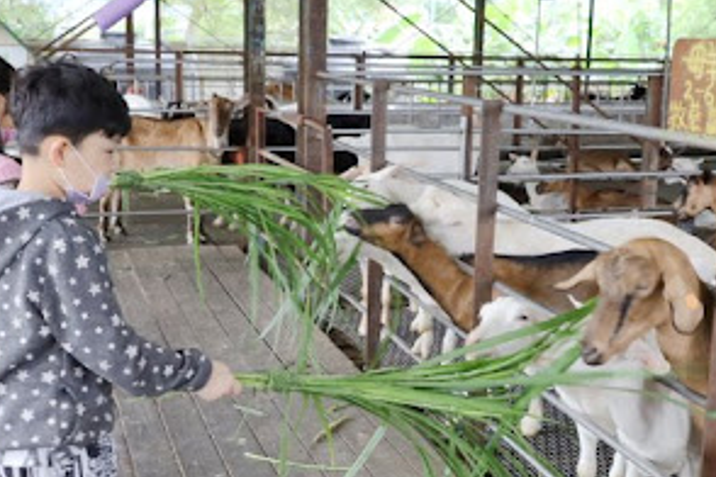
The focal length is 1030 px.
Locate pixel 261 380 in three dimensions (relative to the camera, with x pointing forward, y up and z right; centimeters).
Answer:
(191, -26, -18)

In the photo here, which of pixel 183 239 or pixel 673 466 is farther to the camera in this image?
pixel 183 239

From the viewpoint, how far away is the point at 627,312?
2369mm

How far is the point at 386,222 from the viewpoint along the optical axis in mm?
4043

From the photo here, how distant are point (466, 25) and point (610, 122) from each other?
89.4ft

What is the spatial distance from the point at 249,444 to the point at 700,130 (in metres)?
1.91

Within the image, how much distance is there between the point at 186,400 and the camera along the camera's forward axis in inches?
159

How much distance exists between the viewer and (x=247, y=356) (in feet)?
15.6

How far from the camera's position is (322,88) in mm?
5788

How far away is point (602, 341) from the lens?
233 cm

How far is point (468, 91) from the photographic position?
33.1 ft

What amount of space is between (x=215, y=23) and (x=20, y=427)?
2727 cm

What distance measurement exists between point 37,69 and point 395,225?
2.27 m

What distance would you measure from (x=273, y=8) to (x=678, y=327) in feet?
88.4

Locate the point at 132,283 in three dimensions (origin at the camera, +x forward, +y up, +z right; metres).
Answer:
(6.08, -0.27, -1.33)

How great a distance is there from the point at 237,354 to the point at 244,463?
4.39 ft

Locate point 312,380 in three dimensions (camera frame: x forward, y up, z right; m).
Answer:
(1.97, -0.27, -0.09)

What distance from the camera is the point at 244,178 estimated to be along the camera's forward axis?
289cm

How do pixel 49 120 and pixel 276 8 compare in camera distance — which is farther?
pixel 276 8

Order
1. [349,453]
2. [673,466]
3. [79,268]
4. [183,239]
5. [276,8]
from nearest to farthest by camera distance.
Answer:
[79,268] < [673,466] < [349,453] < [183,239] < [276,8]

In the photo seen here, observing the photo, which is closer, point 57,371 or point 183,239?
point 57,371

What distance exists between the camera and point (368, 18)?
30173mm

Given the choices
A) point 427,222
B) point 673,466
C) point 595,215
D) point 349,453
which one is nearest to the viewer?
point 673,466
